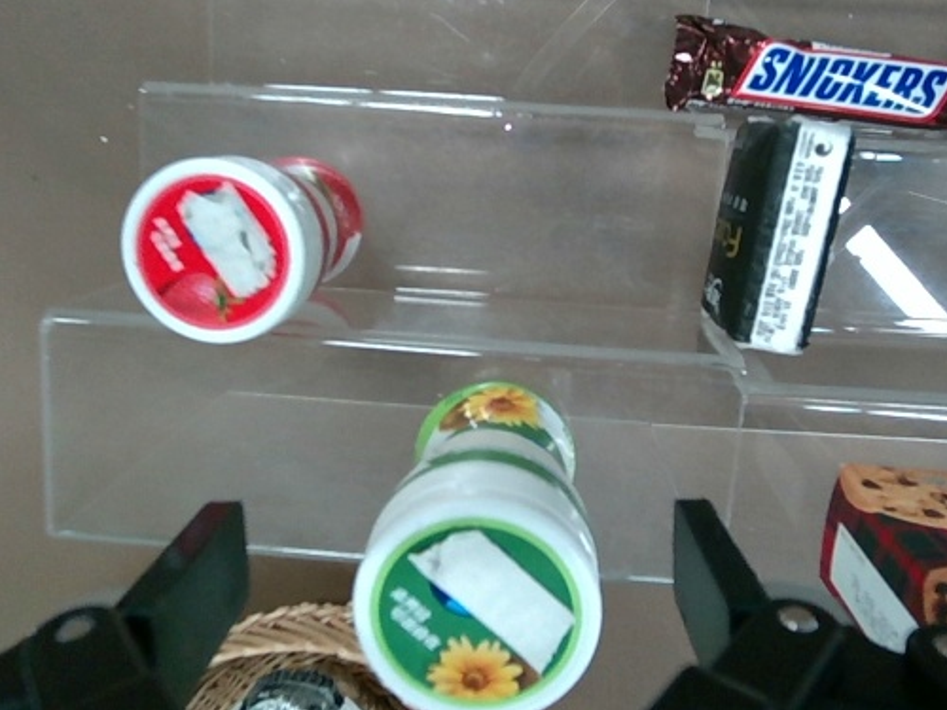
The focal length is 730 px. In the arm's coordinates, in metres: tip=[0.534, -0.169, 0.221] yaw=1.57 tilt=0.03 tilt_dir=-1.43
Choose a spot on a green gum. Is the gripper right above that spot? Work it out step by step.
Green gum: pixel (478, 580)
Spot straight below the gripper: (465, 497)
Offset right in the picture: about 0.003 m
Offset up in the picture: about -0.015 m
Picture right, in the arm's axes = (cos(yaw), sin(yaw)) = (cos(1.57), sin(1.57)) = (0.001, 1.000)
Picture up, in the arm's axes = (-sin(yaw), cos(yaw)) = (-1.000, 0.001)
Move = offset right * picture right + offset up * picture up = 0.003 * (0.001, 1.000) + (-0.015) * (-1.000, 0.001) = (0.015, 0.003) m
Goal = tip + move = (0.534, -0.169) + (0.015, 0.003) = (0.549, -0.166) m
Distance to move = sqrt(0.015^2 + 0.003^2) = 0.015 m
Lined up (within 0.02 m)? 0.015 < 0.02, so yes
